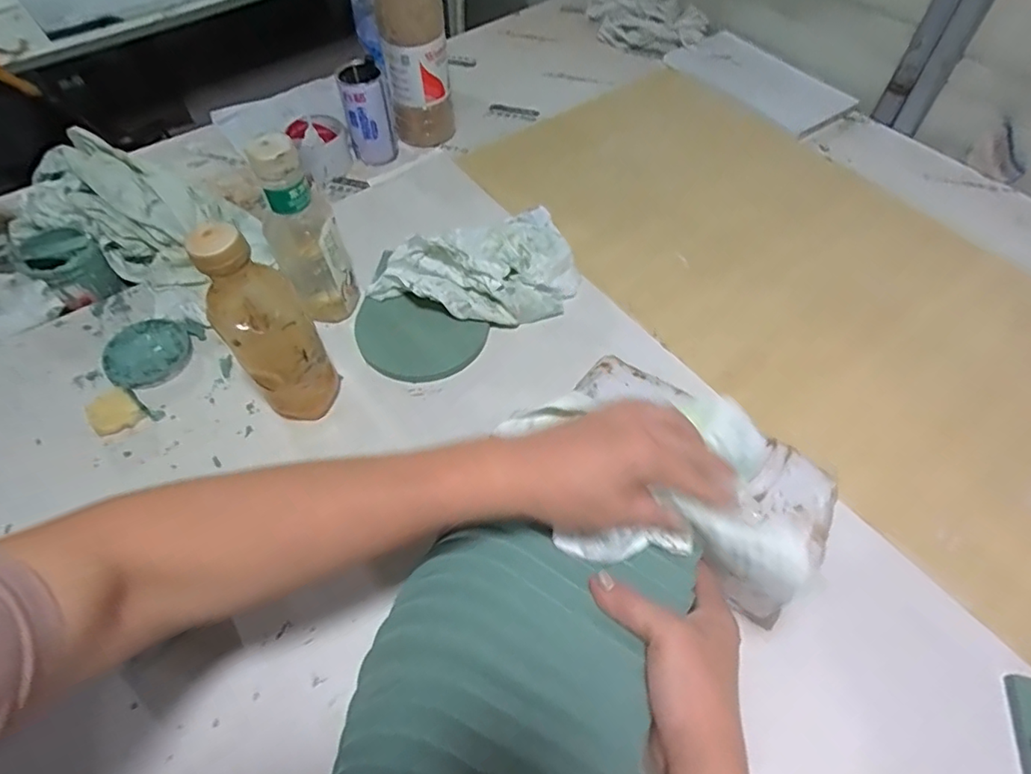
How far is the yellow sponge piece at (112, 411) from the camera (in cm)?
55.5
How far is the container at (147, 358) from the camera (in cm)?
61.1
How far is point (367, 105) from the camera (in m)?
0.774
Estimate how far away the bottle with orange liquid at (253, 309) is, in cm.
48.6
